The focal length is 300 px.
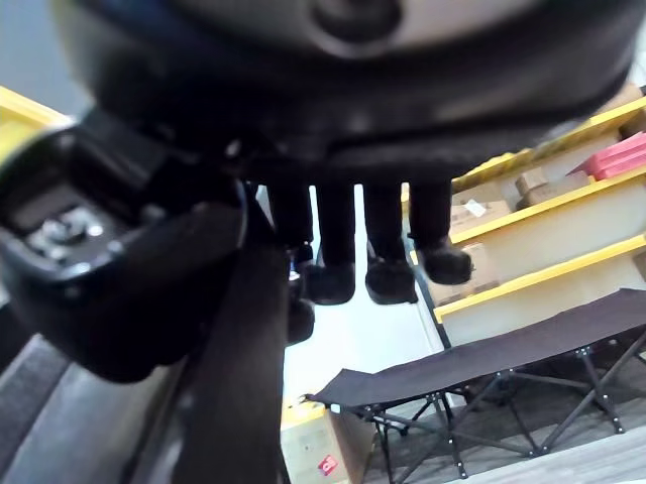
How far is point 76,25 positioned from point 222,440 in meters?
0.067

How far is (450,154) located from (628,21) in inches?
1.27

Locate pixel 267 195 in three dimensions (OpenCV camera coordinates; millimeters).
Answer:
(-20, -17, 98)

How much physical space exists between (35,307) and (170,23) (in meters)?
0.052

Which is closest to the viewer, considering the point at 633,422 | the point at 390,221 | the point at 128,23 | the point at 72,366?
the point at 128,23

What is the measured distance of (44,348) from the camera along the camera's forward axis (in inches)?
2.45

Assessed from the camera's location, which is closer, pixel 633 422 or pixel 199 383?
pixel 199 383

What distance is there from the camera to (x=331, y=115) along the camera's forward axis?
2.11 inches

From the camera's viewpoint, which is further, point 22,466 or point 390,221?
point 390,221

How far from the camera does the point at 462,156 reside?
0.216 feet

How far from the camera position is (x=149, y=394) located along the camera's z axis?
5.6 cm

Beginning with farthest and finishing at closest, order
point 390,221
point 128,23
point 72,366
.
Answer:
point 390,221 > point 72,366 > point 128,23

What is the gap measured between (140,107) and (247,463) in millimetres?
64

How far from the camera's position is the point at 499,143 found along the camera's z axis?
6.2cm

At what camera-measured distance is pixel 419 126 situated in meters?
0.057

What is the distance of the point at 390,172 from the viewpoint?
70 mm

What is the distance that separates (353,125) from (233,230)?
34 mm

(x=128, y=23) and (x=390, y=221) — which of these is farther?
(x=390, y=221)

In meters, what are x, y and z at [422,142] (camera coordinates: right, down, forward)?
(0.018, -0.021, 0.060)

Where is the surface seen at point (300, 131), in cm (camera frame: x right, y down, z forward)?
(-0.5, -2.1, 5.6)

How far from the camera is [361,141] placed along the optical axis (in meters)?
0.060

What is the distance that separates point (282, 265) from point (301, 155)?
31mm

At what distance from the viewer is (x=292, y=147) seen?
0.058 meters
